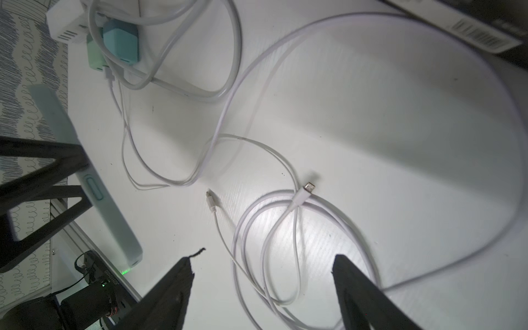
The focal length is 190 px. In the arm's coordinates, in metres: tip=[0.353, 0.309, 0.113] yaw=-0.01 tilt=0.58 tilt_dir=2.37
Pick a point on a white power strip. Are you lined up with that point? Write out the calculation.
White power strip: at (65, 15)
Spot straight below the gripper: (305, 210)
Offset right in the picture ≈ -0.361 m
Offset up in the picture ≈ 0.246 m
Picture right, in the arm's axes = (cos(yaw), sin(yaw)) = (cos(-0.01), sin(-0.01)) = (1.000, -0.010)
Picture up, in the arm's axes = (-sin(yaw), cos(yaw)) = (0.010, 1.000)
Move = offset right × picture right + offset up × picture up = -0.361 × (1.000, -0.010) + 0.246 × (0.010, 1.000) = (-0.359, 0.250) m
New position = tip + move = (0.353, 0.309) + (-0.359, 0.250) = (-0.006, 0.559) m
Distance to move = √((-0.359)² + 0.250²) = 0.437 m
Lined up (within 0.02 m)? 0.437 ≥ 0.02, so no
